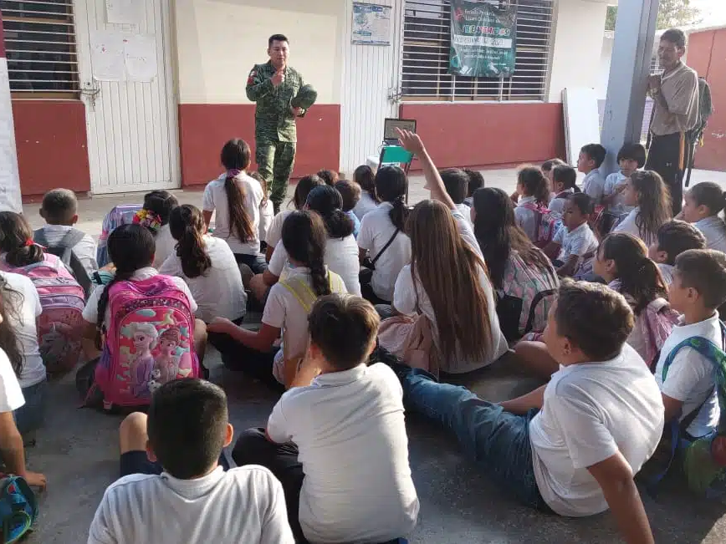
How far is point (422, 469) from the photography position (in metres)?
2.26

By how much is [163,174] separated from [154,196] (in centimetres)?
410

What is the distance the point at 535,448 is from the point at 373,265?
1660 millimetres

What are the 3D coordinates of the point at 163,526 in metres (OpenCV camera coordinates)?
(-0.35, 0.45, 1.14)

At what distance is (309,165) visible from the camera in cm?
822

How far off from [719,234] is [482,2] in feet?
22.6

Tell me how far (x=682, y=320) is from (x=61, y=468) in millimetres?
2147

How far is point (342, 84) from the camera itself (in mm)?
8191

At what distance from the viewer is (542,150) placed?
10519 millimetres

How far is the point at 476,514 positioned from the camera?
2041 millimetres

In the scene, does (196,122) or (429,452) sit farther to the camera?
(196,122)

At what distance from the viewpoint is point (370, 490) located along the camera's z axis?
156 cm

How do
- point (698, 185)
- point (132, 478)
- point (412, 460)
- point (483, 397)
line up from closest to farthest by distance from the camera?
point (132, 478) → point (412, 460) → point (483, 397) → point (698, 185)

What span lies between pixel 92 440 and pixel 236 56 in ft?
18.9

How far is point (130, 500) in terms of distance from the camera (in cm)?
115

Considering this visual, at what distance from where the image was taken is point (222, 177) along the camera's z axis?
388cm

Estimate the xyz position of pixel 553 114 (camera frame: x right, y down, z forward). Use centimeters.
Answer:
(301, -249, 1045)

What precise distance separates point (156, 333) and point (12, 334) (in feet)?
1.46

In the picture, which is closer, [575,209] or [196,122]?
[575,209]

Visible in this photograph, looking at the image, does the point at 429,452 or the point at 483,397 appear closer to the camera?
the point at 429,452

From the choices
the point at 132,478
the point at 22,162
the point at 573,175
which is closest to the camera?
the point at 132,478

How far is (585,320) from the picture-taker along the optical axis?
67.0 inches

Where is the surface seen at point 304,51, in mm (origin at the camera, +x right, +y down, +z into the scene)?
(-686, -2601, 7691)
